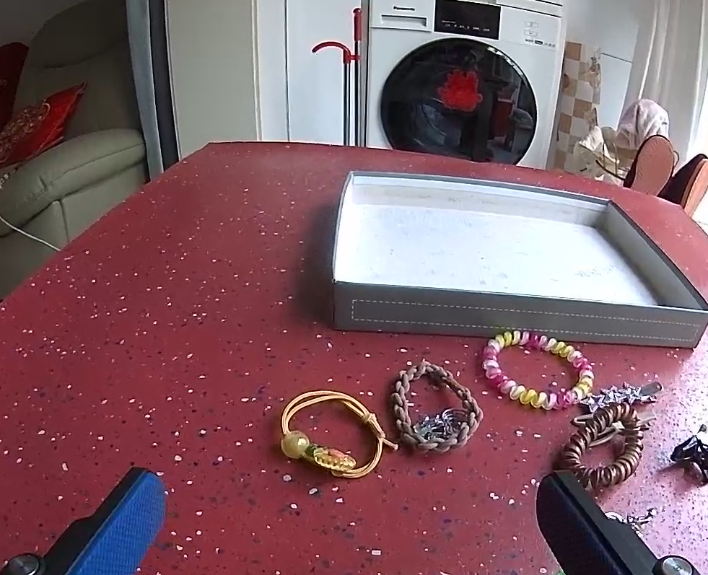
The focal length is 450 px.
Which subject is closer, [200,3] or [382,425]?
[382,425]

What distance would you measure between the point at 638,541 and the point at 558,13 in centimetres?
148.3

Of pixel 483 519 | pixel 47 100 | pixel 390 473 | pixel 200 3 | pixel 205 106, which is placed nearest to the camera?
pixel 483 519

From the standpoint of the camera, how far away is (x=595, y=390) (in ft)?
0.81

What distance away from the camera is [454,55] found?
1.22m

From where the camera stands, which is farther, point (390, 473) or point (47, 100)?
point (47, 100)

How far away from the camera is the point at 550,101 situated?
124.4 centimetres

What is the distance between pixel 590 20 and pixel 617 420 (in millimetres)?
1482

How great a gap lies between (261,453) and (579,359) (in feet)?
0.66

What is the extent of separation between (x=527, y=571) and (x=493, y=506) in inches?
1.46

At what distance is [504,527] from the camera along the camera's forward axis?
173 millimetres

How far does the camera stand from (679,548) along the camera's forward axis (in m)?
0.15

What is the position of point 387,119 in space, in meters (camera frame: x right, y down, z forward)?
(0.109, -0.548, 1.373)

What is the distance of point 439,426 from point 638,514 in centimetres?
11.9

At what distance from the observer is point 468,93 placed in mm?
1271

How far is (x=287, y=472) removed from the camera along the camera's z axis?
0.20 metres

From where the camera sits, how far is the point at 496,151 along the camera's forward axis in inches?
53.55

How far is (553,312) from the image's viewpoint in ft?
0.89

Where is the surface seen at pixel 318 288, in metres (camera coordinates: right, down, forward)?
(-0.026, 0.001, 0.331)

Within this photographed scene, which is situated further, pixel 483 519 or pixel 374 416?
pixel 374 416

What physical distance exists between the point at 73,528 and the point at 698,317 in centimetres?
37.8

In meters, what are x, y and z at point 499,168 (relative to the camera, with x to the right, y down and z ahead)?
(0.208, -0.175, 0.605)

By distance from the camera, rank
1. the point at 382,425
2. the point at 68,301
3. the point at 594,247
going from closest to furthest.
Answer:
the point at 382,425 < the point at 68,301 < the point at 594,247
